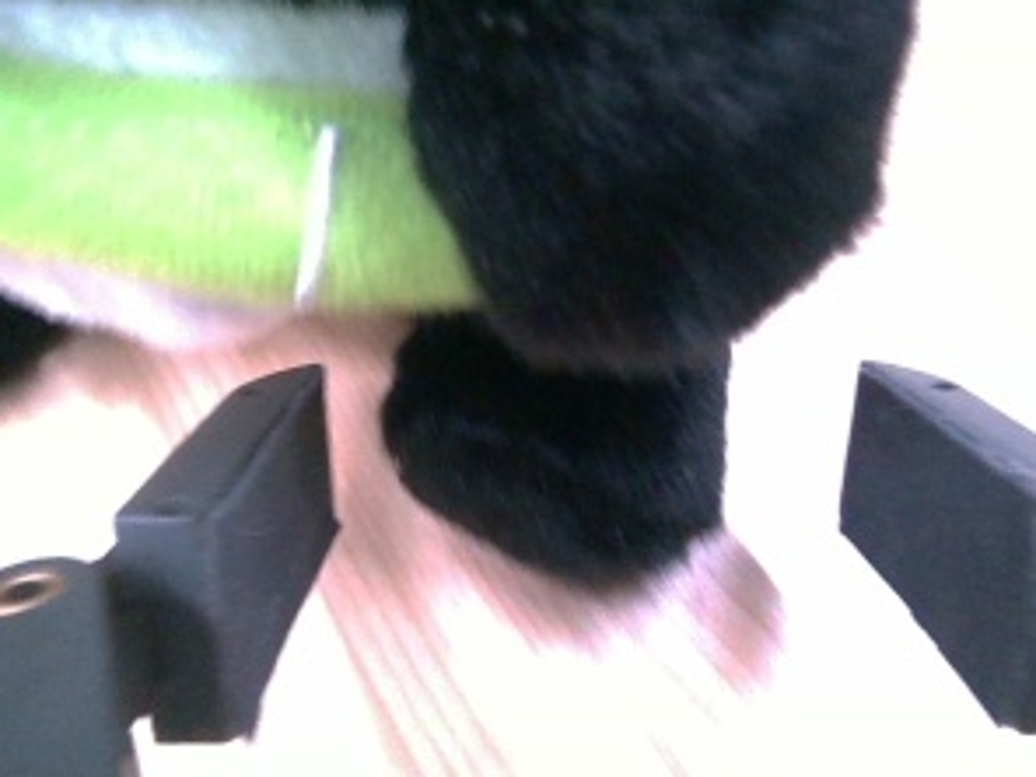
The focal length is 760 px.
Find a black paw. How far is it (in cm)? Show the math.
Pixel: (568, 463)
Endpoints: (387, 435), (723, 481)
Span in pixels = sqrt((723 - 387)^2 + (481 - 435)^2) = 339 px
Physical span ≈ 5.2 cm
Distance = focal length * physical span / span in pixels = 760 * 5.2 / 339 = 11.7 cm
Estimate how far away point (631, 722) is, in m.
0.105
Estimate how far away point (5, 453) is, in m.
0.120
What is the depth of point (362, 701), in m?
0.104
